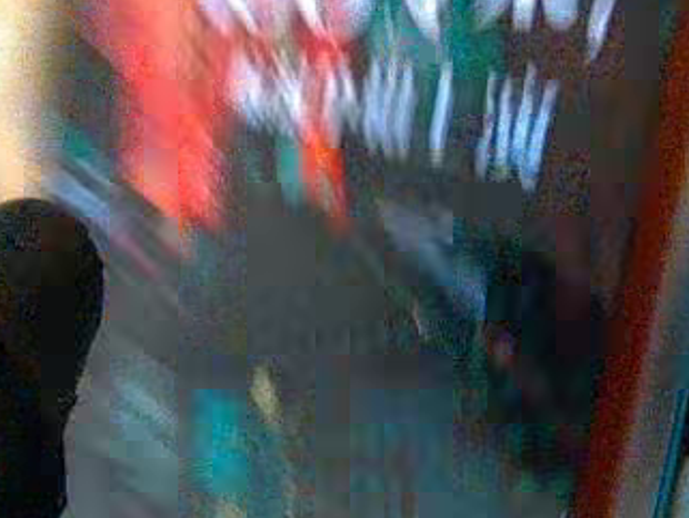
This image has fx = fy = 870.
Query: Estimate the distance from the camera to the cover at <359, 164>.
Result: Close to 10.9 cm.
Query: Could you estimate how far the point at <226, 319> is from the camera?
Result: It's roughly 13.4 cm from the lens.
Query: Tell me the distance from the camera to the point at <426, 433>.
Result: Somewhere near 10.3 cm.
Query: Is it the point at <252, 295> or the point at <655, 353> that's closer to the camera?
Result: I'd say the point at <655, 353>.
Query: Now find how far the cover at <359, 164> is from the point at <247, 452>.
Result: ~4.9 cm
